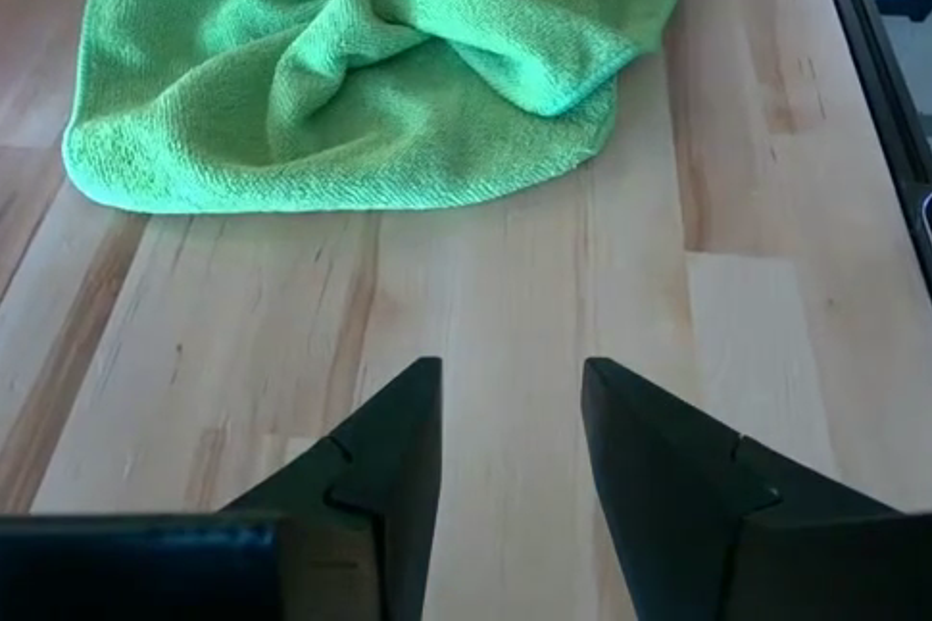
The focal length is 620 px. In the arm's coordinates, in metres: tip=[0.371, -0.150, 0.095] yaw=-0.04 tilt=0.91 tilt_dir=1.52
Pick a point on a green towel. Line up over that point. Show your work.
Green towel: pixel (335, 70)
Going straight down, the gripper lands at: (493, 515)
Error right in the image ≈ -0.067 m
Error up in the image ≈ 0.183 m
Image right, in the arm's axes = (cos(yaw), sin(yaw)) = (cos(-0.04), sin(-0.04)) = (0.999, -0.040)
Image up, in the arm's axes = (-sin(yaw), cos(yaw)) = (0.040, 0.999)
Move = error right * image right + error up * image up = -0.067 * (0.999, -0.040) + 0.183 * (0.040, 0.999) = (-0.060, 0.185) m
New position = tip + move = (0.371, -0.150) + (-0.060, 0.185) = (0.311, 0.035) m
Length of the move = sqrt((-0.060)^2 + 0.185^2) = 0.194 m
Lined up to begin with (within 0.02 m)? 0.194 >= 0.02, so no
